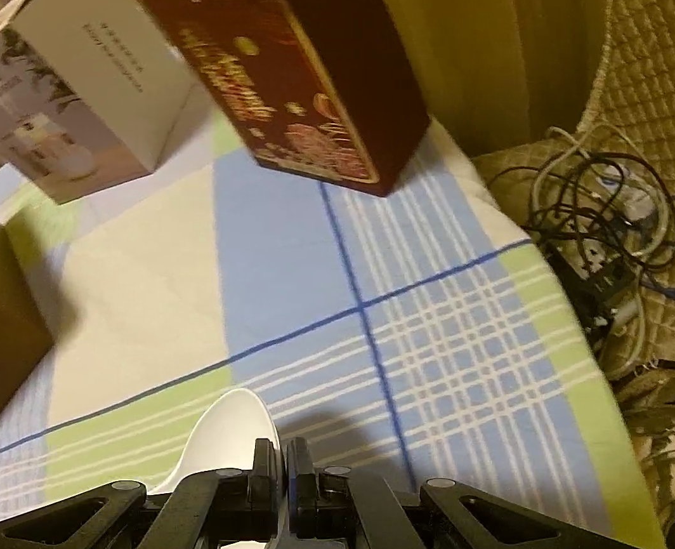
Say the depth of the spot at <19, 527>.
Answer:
0.055 metres or so.
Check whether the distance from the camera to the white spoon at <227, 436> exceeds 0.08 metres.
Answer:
Yep.
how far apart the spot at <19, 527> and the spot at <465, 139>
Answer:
approx 0.807 metres
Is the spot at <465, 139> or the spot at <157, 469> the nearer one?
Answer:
The spot at <157, 469> is closer to the camera.
